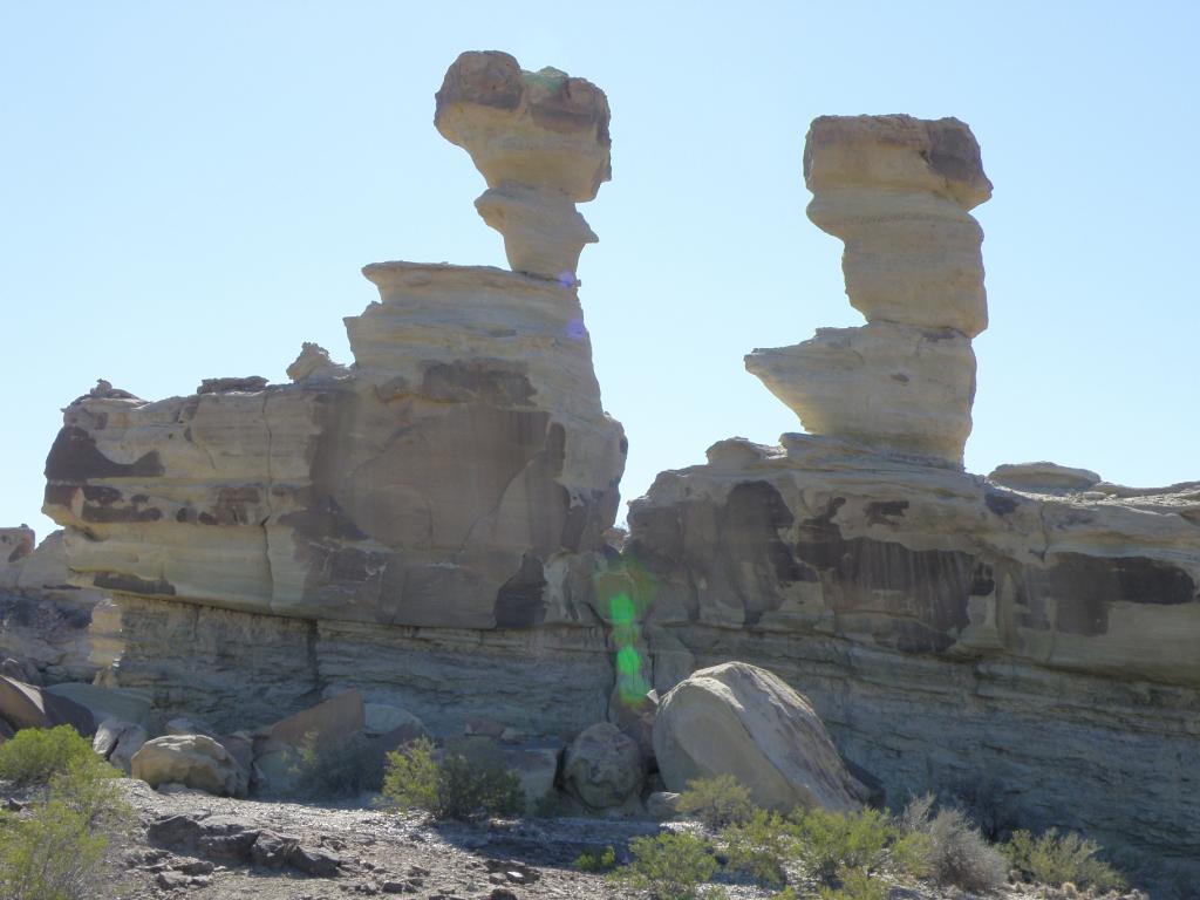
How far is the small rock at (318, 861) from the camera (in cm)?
946.1
